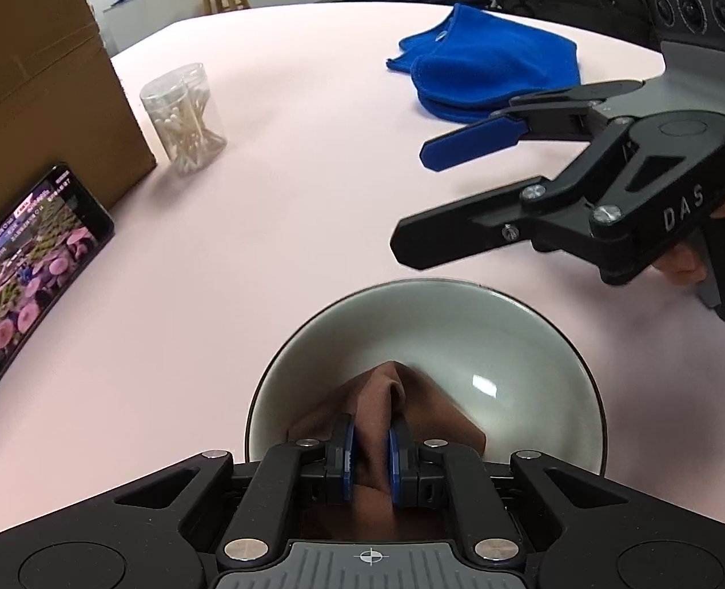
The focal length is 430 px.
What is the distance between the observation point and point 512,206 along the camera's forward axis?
118 mm

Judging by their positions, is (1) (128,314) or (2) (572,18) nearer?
(1) (128,314)

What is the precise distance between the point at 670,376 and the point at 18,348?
0.408m

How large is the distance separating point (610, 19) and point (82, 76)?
118.8 centimetres

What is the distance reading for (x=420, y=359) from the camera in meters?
0.153

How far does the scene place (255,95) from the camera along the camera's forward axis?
401 mm

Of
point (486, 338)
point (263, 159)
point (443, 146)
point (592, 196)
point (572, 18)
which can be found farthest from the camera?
point (572, 18)

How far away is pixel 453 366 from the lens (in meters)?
0.150

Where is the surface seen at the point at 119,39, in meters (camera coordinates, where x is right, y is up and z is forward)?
(-1.909, 2.037, 2.499)

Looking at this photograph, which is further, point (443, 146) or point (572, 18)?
point (572, 18)

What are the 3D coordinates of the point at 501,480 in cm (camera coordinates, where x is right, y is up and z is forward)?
(3.1, -4.2, 8.6)

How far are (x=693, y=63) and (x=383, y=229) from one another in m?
0.191

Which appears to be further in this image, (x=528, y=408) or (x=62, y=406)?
(x=62, y=406)

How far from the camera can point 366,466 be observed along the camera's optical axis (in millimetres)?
113

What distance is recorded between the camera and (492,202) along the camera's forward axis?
0.120 m

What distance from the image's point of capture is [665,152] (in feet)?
0.305

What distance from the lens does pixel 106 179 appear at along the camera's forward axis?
0.977 feet

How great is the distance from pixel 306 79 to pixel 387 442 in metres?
0.402

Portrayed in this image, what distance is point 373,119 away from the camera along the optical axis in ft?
1.093

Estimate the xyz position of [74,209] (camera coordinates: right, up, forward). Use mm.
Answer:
(-217, 68, 263)

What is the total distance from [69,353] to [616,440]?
31.4cm

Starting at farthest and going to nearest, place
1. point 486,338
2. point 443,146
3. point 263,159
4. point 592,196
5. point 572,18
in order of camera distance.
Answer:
point 572,18
point 263,159
point 443,146
point 486,338
point 592,196

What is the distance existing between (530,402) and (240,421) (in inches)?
5.09
